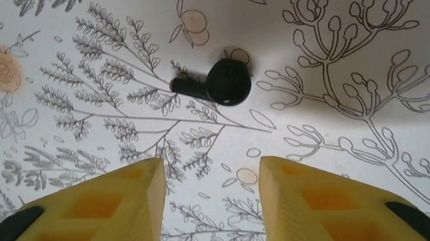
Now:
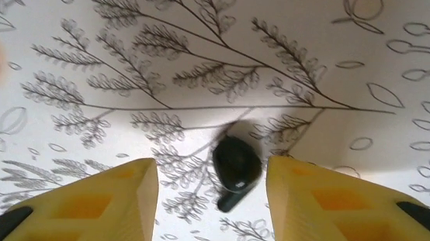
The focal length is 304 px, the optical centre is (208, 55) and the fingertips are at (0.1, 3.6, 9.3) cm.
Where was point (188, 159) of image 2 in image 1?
[142, 154]
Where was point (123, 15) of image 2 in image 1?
[93, 52]
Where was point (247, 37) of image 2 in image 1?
[169, 72]
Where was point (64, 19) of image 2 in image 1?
[58, 52]
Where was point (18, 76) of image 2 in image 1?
[32, 87]
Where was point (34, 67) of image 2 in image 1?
[41, 82]
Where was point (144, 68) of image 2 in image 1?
[109, 88]
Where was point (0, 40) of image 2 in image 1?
[20, 62]
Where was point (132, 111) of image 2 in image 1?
[104, 117]
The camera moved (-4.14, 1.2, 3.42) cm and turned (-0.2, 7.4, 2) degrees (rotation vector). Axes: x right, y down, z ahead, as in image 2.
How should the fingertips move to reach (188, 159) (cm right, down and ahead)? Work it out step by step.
Match in image 1: (142, 154)
Lens distortion: small
Corrected for the turn = (142, 154) rotated by (0.2, -7.4, -2) degrees = (103, 159)
Disparity in x = 103 − 188 = -85 px
Pixels from centre = 103 − 208 = -105 px
Depth = (focal length × move right − pixels from centre × move ahead) / disparity = (304 × (-4.14) − (-105) × 3.42) / (-85) = (-1258.56 − (-359.1)) / (-85) = -899.46 / (-85) = 10.6 cm
Right of the camera = (x − centre x) × depth / focal length = (188 − 208) × 10.6 / 304 = -0.7 cm
Down from the camera = (y − centre y) × depth / focal length = (159 − 55) × 10.6 / 304 = 3.6 cm
Offset = (right, down, depth) − fingertips = (-0.7, 3.6, 10.6) − (0.1, 3.6, 9.3) = (-0.8, 0.0, 1.3) cm
Between the fingers? maybe
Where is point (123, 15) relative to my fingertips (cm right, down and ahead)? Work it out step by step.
Match in image 1: (93, 52)
Lens distortion: small
Corrected for the turn = (93, 52) rotated by (0.2, -7.4, -2) degrees = (45, 56)
Disparity in x = 45 − 123 = -78 px
Pixels from centre = 45 − 208 = -163 px
Depth = (focal length × move right − pixels from centre × move ahead) / disparity = (304 × (-4.14) − (-163) × 3.42) / (-78) = (-1258.56 − (-557.46)) / (-78) = -701.1 / (-78) = 9.0 cm
Right of the camera = (x − centre x) × depth / focal length = (123 − 208) × 9.0 / 304 = -2.5 cm
Down from the camera = (y − centre y) × depth / focal length = (15 − 55) × 9.0 / 304 = -1.2 cm
Offset = (right, down, depth) − fingertips = (-2.5, -1.2, 9.0) − (0.1, 3.6, 9.3) = (-2.6, -4.8, -0.3) cm
Between the fingers? no
